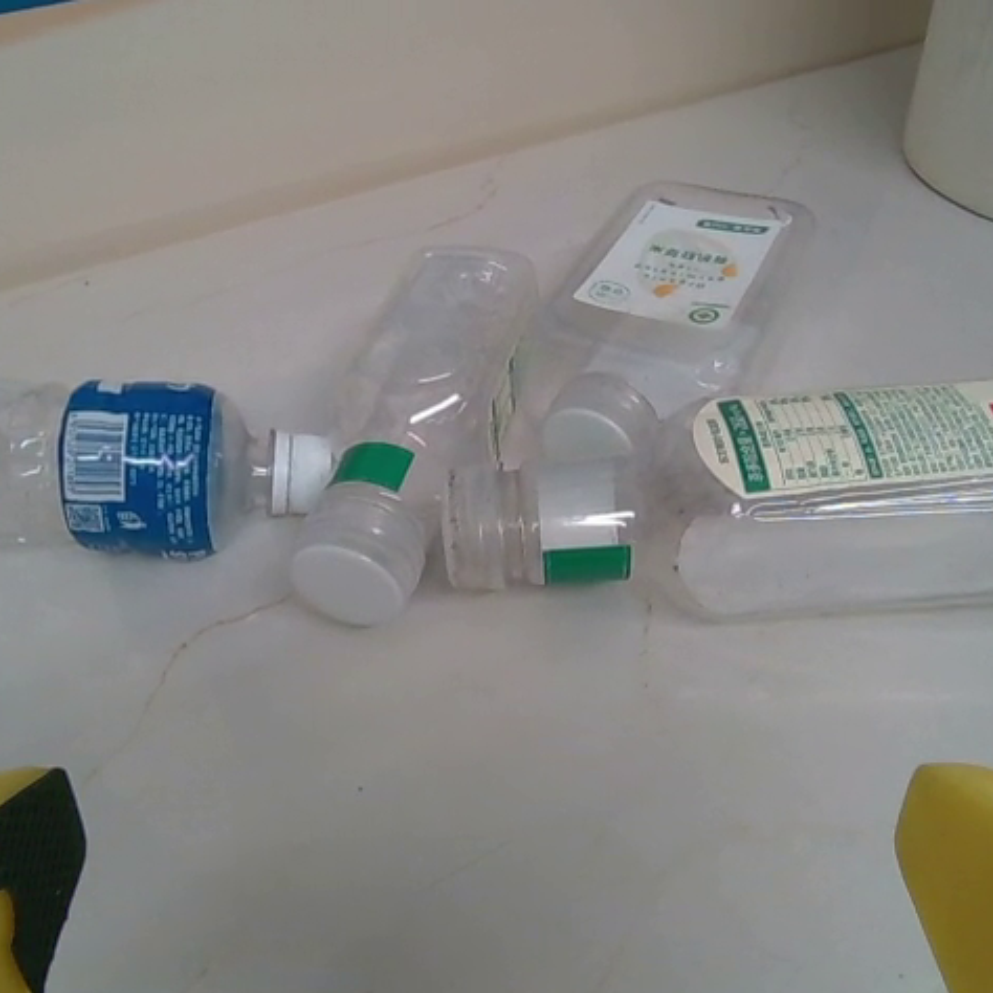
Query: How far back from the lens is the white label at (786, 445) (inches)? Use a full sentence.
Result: The depth of the white label at (786, 445) is 9.2 in.
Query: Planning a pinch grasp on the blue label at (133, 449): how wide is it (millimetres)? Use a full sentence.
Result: For the blue label at (133, 449), the width is 45 mm.
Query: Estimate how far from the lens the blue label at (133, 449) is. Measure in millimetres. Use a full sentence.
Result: Measured from the camera, the blue label at (133, 449) is 264 mm away.
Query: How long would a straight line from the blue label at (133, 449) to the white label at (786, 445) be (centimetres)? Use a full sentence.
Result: The segment joining the blue label at (133, 449) and the white label at (786, 445) has a length of 20.1 cm.
